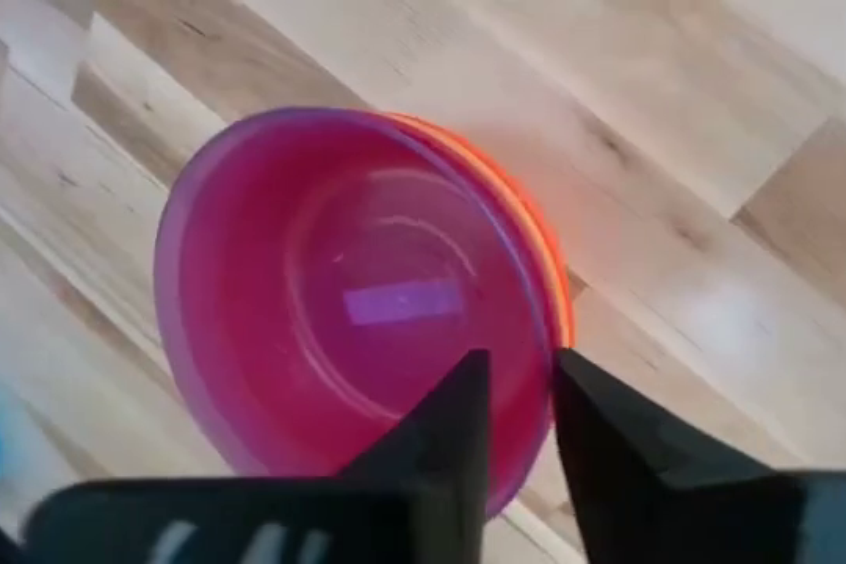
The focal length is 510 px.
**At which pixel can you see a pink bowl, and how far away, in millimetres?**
(359, 298), 156 millimetres

